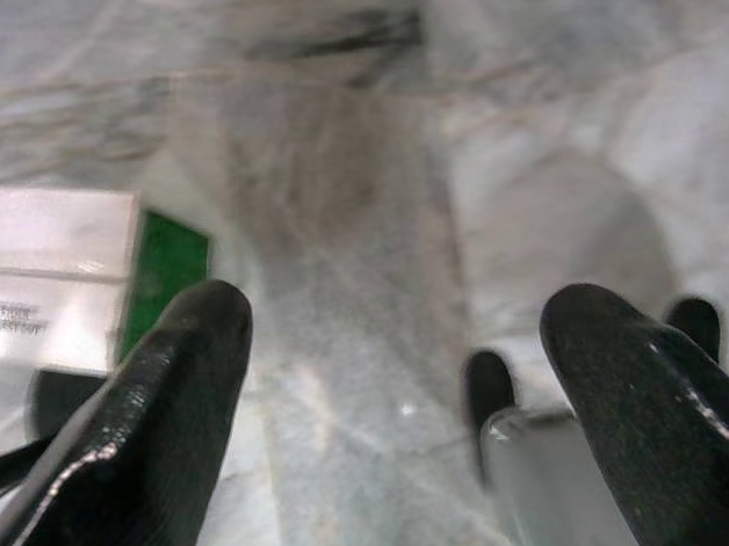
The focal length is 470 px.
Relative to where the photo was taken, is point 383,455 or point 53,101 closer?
point 383,455

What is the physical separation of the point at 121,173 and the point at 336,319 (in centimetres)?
47.5

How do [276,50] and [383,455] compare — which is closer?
[383,455]

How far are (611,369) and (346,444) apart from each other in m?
0.646

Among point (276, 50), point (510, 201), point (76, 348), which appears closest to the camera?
point (76, 348)

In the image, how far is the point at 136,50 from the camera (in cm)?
84.2

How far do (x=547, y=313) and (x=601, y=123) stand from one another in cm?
64.4

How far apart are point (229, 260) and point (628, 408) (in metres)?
0.684

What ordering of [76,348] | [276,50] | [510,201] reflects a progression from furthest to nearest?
[276,50]
[510,201]
[76,348]

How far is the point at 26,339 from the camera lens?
0.550 metres

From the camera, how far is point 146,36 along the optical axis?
84.2 cm

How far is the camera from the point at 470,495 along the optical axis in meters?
0.655

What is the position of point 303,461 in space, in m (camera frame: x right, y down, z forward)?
(-0.088, 0.274, 0.687)

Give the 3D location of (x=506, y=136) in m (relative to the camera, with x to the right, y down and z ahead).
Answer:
(0.199, -0.192, 0.661)

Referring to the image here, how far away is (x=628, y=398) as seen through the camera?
74 millimetres

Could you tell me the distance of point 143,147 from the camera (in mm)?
822

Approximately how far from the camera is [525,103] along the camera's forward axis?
661 millimetres

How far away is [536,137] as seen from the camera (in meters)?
0.654

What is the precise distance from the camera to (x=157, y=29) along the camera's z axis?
2.757 ft

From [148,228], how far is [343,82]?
1.297ft

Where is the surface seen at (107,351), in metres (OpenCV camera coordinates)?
(-0.288, 0.088, 0.532)

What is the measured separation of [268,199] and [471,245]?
30.8 centimetres

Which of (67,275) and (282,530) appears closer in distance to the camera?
(67,275)
